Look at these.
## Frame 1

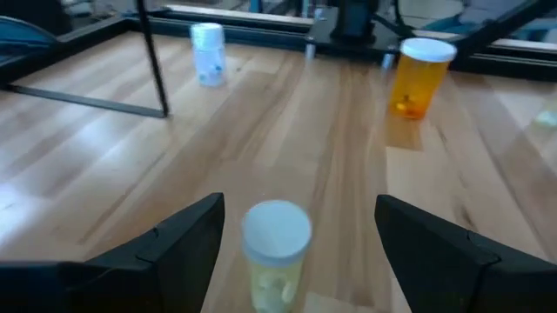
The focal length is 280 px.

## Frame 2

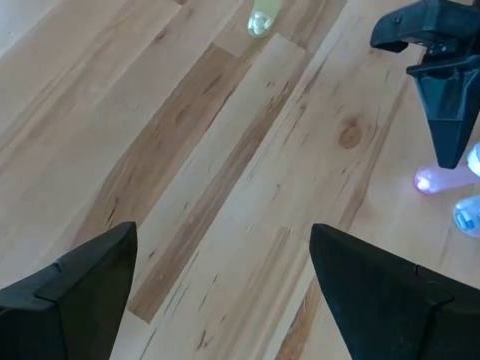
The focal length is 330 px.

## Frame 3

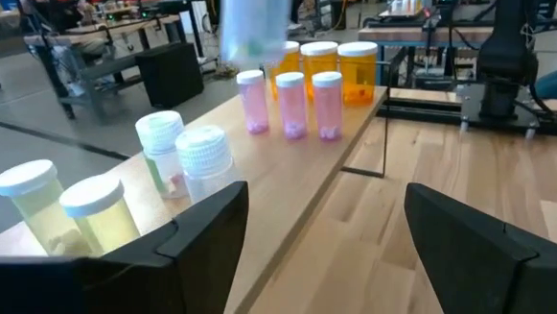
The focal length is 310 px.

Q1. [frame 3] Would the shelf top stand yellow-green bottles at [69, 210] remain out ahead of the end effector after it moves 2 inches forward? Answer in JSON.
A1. {"estimate": false}

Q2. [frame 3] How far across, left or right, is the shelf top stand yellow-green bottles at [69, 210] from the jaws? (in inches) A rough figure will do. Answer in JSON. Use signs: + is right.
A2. {"right_in": -5}

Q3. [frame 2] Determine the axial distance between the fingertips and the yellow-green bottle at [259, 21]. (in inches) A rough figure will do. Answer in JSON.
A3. {"estimate_in": 9}

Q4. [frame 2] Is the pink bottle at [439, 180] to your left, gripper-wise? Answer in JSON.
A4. {"estimate": false}

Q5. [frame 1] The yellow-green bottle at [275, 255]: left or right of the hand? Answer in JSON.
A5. {"estimate": "left"}

